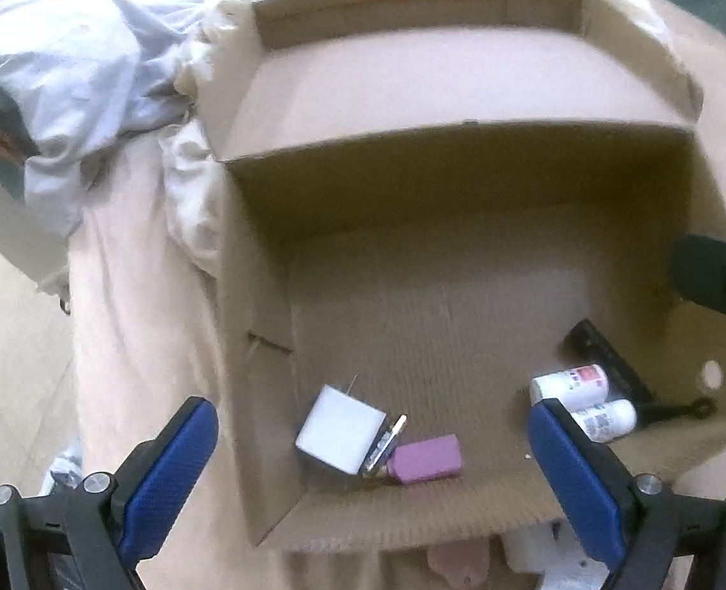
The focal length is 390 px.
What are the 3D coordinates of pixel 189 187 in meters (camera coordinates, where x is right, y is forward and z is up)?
(-0.150, 0.306, 0.091)

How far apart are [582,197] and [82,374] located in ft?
1.45

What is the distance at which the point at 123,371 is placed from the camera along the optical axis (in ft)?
0.91

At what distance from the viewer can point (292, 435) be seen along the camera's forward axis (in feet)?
0.75

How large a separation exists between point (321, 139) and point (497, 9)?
23.0 centimetres

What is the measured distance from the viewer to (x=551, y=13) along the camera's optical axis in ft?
0.83

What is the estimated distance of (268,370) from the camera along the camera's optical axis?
207 millimetres

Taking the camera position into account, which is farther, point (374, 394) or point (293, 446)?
point (374, 394)

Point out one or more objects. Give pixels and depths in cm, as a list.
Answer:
- pink case (427, 459): 22.1 cm
- white packet (561, 585): 15.9 cm
- open cardboard box (461, 273): 26.1 cm
- white charger (340, 428): 22.0 cm
- black flashlight (612, 364): 22.0 cm

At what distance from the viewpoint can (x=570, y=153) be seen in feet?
0.64

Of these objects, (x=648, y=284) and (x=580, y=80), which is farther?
(x=648, y=284)

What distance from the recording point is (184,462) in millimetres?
86

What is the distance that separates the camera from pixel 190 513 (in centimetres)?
22.2

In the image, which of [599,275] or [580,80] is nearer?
[580,80]

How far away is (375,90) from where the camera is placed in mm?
202

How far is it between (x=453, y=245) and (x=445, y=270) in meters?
0.02

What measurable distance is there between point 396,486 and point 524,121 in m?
0.22

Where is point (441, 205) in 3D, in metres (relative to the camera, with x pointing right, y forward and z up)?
(0.052, 0.252, 0.059)
